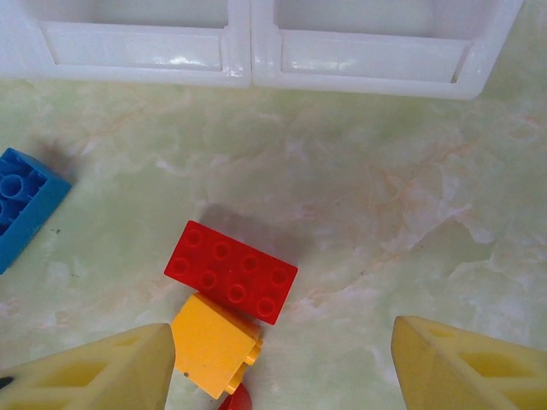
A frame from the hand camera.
### In 3D, how far are the fingertips from the yellow brick @ (217, 342)?
7.4 centimeters

### With respect to the gripper, is the blue brick @ (32, 191) located on the left or on the right?
left

### Measure how far the blue brick @ (32, 191) sits above or below the gripper's centerline in the wrist view.
up 0.2 centimeters

